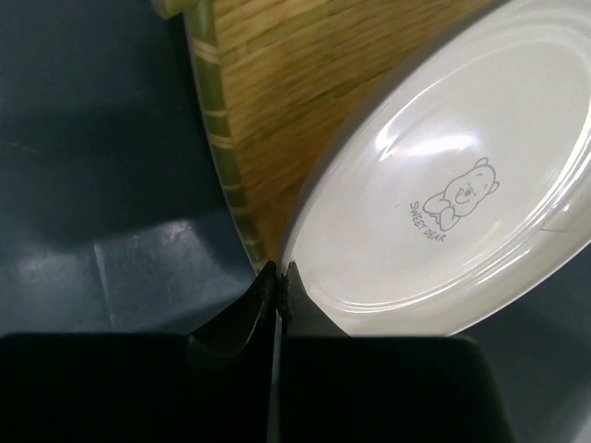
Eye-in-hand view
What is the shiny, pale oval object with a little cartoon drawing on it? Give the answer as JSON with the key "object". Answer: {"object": "dish"}
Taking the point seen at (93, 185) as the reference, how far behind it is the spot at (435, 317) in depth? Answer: With the point seen at (93, 185) set to zero depth, the spot at (435, 317) sits at 88 mm.
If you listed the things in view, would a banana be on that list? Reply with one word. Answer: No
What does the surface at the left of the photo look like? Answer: It is a dark, bluish-grey surface with a slight shine.
